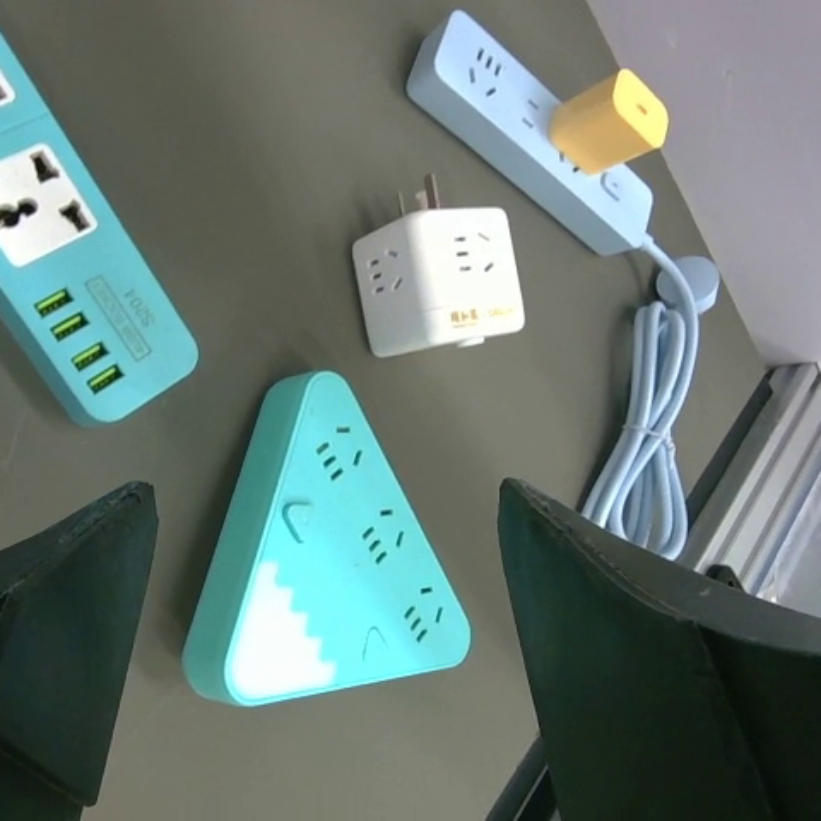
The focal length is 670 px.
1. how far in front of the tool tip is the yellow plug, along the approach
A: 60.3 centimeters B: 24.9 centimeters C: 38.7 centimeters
B
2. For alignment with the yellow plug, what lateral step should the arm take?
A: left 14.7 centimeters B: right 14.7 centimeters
B
